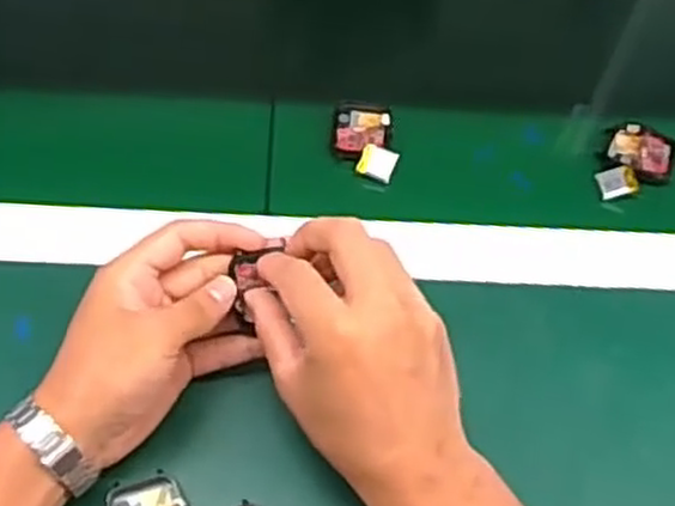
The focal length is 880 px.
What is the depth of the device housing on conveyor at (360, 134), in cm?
57.1
